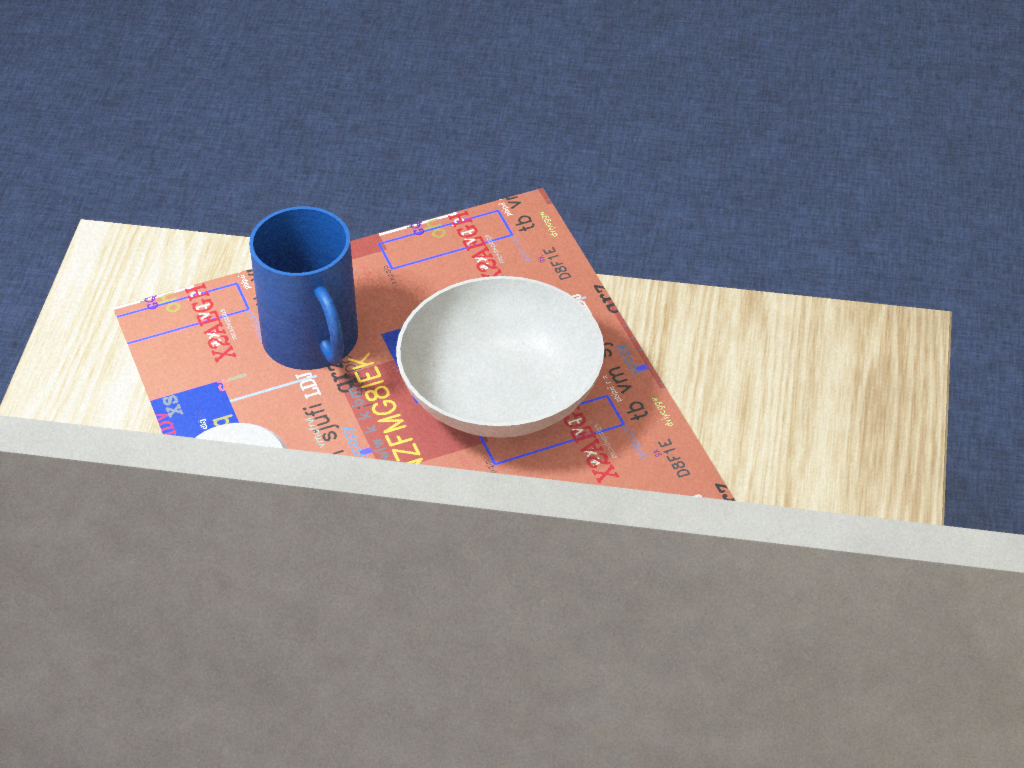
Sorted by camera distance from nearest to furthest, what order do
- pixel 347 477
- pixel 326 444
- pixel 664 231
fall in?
pixel 347 477, pixel 326 444, pixel 664 231

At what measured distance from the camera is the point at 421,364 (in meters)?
1.767

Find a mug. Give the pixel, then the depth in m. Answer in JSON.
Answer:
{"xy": [305, 302], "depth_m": 1.736}

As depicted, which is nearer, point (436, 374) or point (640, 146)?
point (436, 374)

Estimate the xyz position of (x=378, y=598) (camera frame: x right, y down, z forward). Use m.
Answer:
(-0.059, 0.095, 0.984)

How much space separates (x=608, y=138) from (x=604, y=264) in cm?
24.5

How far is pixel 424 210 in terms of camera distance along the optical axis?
288.5 cm

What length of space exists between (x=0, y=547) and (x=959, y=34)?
236.1 cm

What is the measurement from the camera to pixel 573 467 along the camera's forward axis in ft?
5.636

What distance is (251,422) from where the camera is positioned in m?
1.753

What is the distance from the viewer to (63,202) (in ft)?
9.521

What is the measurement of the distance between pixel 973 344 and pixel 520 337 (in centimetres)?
106.8

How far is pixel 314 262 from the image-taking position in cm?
180.8

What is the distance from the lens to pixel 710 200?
2893 millimetres

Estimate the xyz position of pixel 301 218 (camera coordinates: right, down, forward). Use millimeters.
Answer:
(-169, -133, 1773)

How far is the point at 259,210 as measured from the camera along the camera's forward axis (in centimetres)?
288.8

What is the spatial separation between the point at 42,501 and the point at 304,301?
773 millimetres

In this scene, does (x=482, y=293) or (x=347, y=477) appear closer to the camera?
(x=347, y=477)
